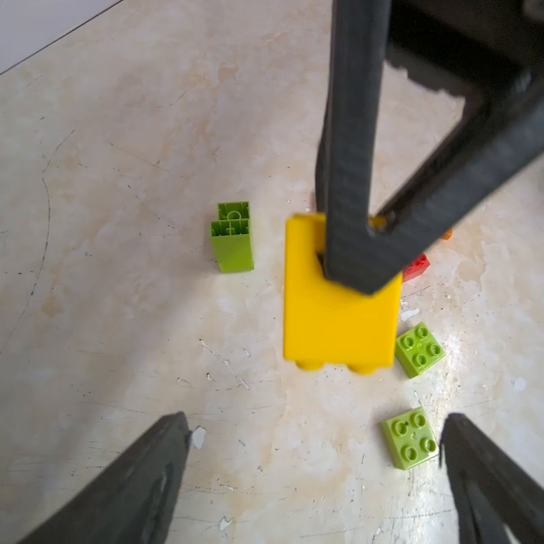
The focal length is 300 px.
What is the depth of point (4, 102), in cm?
36.7
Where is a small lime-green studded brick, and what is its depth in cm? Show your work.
Pixel: (410, 437)
Edge pixels: (389, 448), (432, 430)
Span in pixels = sqrt((432 - 389)^2 + (448 - 430)^2) = 47 px
True span: about 3.5 cm
Depth = focal length * true span / span in pixels = 300 * 3.5 / 47 = 22.3 cm
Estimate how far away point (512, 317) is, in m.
0.302
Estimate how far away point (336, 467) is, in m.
0.229
